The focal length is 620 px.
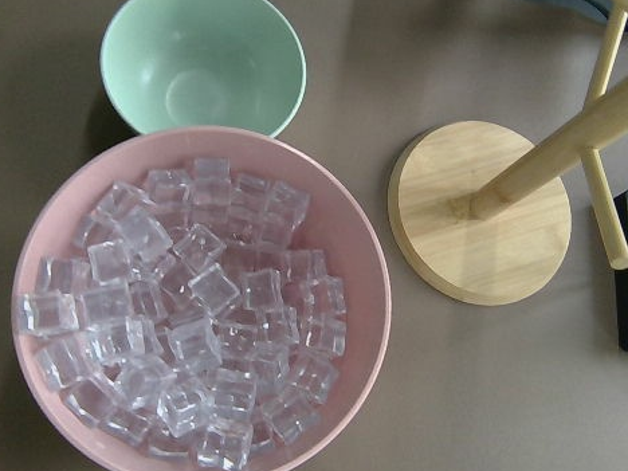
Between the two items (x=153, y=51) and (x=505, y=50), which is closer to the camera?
(x=153, y=51)

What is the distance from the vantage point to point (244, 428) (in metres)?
0.347

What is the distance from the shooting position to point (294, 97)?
0.452 m

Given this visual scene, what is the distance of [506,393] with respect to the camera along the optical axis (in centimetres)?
45.3

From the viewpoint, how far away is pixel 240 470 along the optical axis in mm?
329

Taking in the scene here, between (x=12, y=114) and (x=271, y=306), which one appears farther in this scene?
(x=12, y=114)

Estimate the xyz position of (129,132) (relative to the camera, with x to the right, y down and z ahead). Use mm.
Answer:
(-136, -76, 458)

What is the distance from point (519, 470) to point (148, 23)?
0.410 m

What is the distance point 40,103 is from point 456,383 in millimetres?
363

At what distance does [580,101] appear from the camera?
21.91 inches

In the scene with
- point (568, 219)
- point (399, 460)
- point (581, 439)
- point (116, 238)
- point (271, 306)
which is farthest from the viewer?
point (568, 219)

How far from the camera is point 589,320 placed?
19.16 inches

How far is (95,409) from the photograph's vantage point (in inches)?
12.86

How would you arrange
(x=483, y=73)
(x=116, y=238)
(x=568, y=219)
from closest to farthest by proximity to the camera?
(x=116, y=238) → (x=568, y=219) → (x=483, y=73)

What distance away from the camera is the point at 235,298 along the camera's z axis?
1.270 feet

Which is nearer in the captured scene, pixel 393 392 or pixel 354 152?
pixel 393 392

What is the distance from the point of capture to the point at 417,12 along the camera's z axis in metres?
0.549

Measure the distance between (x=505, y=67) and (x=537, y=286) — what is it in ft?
0.660

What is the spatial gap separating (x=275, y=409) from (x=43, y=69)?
0.304 metres

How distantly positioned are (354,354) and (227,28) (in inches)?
9.98

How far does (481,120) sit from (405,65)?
7.9 centimetres

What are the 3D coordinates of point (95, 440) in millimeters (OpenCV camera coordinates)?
(-110, 104, 310)

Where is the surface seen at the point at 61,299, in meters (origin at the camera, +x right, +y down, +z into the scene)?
(-0.134, 0.034, 0.326)
